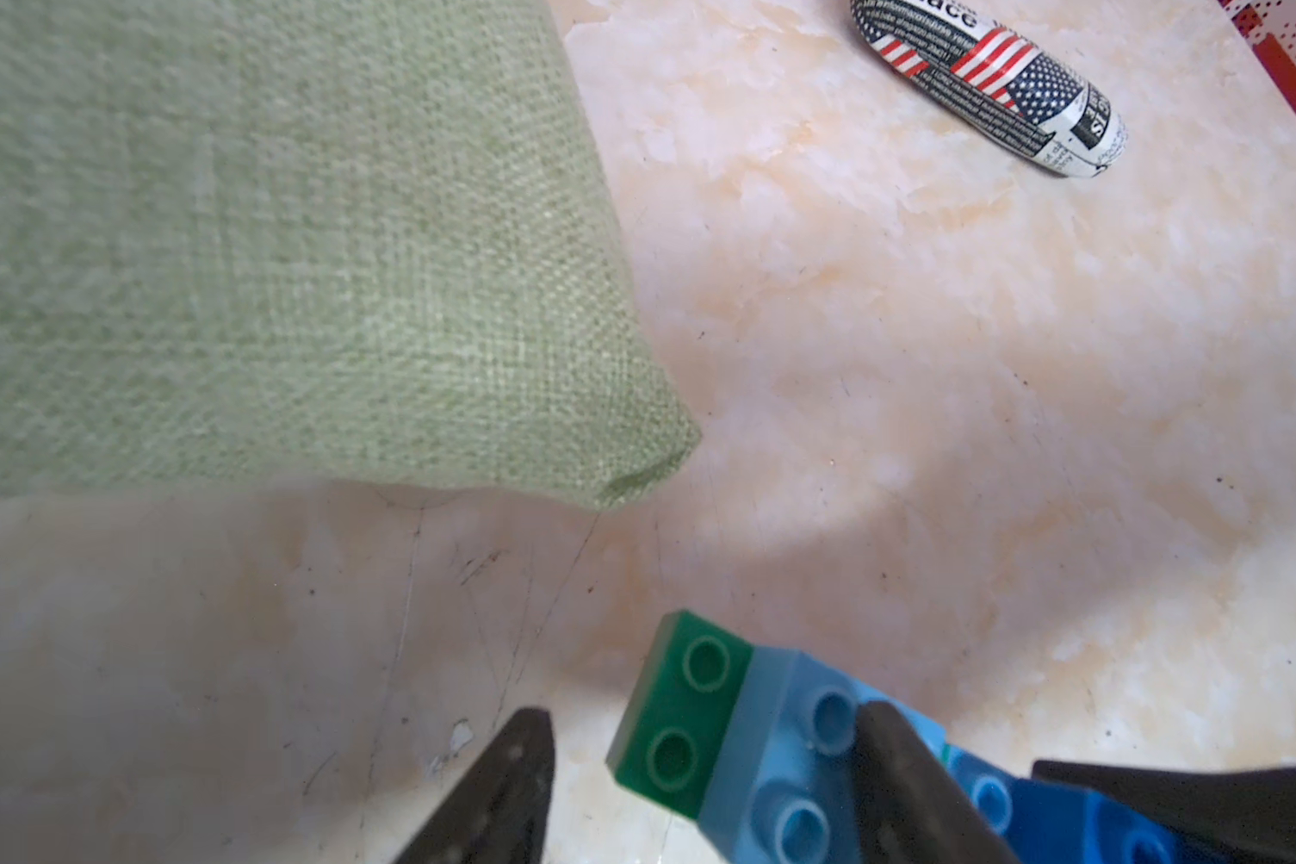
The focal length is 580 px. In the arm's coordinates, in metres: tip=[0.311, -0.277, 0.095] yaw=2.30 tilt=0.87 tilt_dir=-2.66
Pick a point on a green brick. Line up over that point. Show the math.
Green brick: at (686, 729)
Spot straight below the gripper: (680, 726)
Offset right in the picture ≈ 0.001 m
Offset up in the picture ≈ 0.000 m
Picture right, in the arm's axes = (cos(yaw), sin(yaw)) = (cos(2.30), sin(2.30)) = (-0.666, 0.746)
Picture up, in the arm's axes = (-sin(yaw), cos(yaw)) = (-0.746, -0.666)
Move = offset right × picture right + offset up × picture up = 0.001 × (-0.666, 0.746) + 0.000 × (-0.746, -0.666) = (-0.001, 0.001) m
New position = tip + move = (0.311, -0.277) + (-0.001, 0.001) = (0.310, -0.276) m
Length of the move = √((-0.001)² + 0.001²) = 0.001 m
Lined up already (within 0.02 m)? 0.001 < 0.02, so yes
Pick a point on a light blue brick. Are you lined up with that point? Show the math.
Light blue brick: at (791, 781)
Spot straight below the gripper: (680, 726)
Offset right in the picture ≈ 0.015 m
Offset up in the picture ≈ -0.006 m
Picture right, in the arm's axes = (cos(yaw), sin(yaw)) = (cos(2.30), sin(2.30)) = (-0.666, 0.746)
Picture up, in the arm's axes = (-sin(yaw), cos(yaw)) = (-0.746, -0.666)
Move = offset right × picture right + offset up × picture up = 0.015 × (-0.666, 0.746) + (-0.006) × (-0.746, -0.666) = (-0.006, 0.015) m
New position = tip + move = (0.311, -0.277) + (-0.006, 0.015) = (0.305, -0.262) m
Length of the move = √((-0.006)² + 0.015²) = 0.016 m
Lined up (within 0.02 m)? 0.016 < 0.02, so yes
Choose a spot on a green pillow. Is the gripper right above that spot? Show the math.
Green pillow: at (219, 208)
Spot straight below the gripper: (680, 726)
Offset right in the picture ≈ -0.071 m
Offset up in the picture ≈ 0.063 m
Picture right, in the arm's axes = (cos(yaw), sin(yaw)) = (cos(2.30), sin(2.30)) = (-0.666, 0.746)
Picture up, in the arm's axes = (-sin(yaw), cos(yaw)) = (-0.746, -0.666)
Move = offset right × picture right + offset up × picture up = -0.071 × (-0.666, 0.746) + 0.063 × (-0.746, -0.666) = (0.000, -0.095) m
New position = tip + move = (0.311, -0.277) + (0.000, -0.095) = (0.311, -0.372) m
Length of the move = √(0.000² + (-0.095)²) = 0.095 m
Lined up (within 0.02 m)? 0.095 ≥ 0.02, so no
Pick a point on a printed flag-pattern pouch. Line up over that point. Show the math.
Printed flag-pattern pouch: at (989, 71)
Spot straight below the gripper: (680, 726)
Offset right in the picture ≈ 0.164 m
Offset up in the picture ≈ 0.253 m
Picture right, in the arm's axes = (cos(yaw), sin(yaw)) = (cos(2.30), sin(2.30)) = (-0.666, 0.746)
Picture up, in the arm's axes = (-sin(yaw), cos(yaw)) = (-0.746, -0.666)
Move = offset right × picture right + offset up × picture up = 0.164 × (-0.666, 0.746) + 0.253 × (-0.746, -0.666) = (-0.298, -0.046) m
New position = tip + move = (0.311, -0.277) + (-0.298, -0.046) = (0.013, -0.323) m
Length of the move = √((-0.298)² + (-0.046)²) = 0.302 m
Lined up already (within 0.02 m)? 0.302 ≥ 0.02, so no
